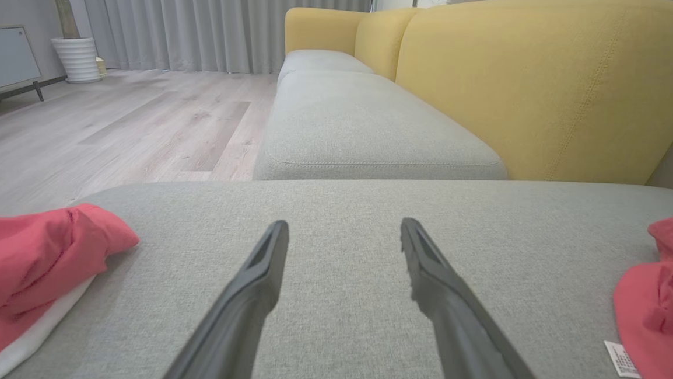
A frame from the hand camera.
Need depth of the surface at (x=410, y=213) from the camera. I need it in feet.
1.1 ft.
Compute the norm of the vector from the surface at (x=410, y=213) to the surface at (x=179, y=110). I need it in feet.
6.8 ft.
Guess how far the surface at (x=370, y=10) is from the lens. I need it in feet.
10.8 ft.
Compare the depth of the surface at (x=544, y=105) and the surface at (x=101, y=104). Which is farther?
The surface at (x=101, y=104).
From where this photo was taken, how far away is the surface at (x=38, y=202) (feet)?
3.1 ft.
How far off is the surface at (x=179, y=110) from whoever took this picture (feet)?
6.5 ft.
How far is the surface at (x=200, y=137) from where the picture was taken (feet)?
5.1 ft.
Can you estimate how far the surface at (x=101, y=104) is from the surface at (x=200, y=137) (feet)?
3.6 ft.
